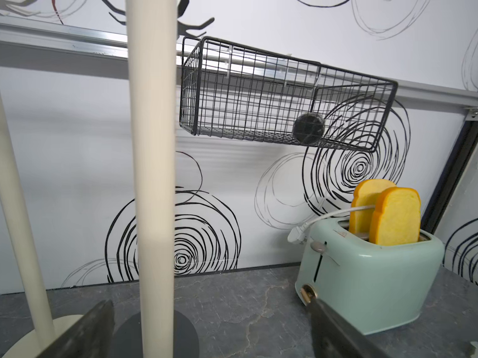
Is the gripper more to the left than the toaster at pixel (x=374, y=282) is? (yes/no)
yes

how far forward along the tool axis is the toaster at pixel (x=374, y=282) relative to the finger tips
Approx. 6.5 inches.

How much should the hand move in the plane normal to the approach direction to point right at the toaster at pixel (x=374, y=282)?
Right by 10.1 inches, down by 7.0 inches.

